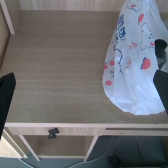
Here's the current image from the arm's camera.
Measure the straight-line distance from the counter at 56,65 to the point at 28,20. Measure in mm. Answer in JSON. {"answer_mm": 246}
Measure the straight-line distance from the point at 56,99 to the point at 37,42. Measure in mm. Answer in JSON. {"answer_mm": 233}
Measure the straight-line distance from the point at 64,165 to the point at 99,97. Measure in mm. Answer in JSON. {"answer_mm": 714}
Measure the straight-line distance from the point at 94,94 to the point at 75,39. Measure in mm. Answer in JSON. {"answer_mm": 223}
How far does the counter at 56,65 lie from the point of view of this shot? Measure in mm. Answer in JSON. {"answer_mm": 553}
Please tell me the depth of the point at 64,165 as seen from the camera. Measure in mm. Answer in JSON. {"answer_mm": 1042}
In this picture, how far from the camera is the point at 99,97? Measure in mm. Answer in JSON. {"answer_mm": 504}
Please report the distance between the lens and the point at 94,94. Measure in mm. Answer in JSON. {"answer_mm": 509}
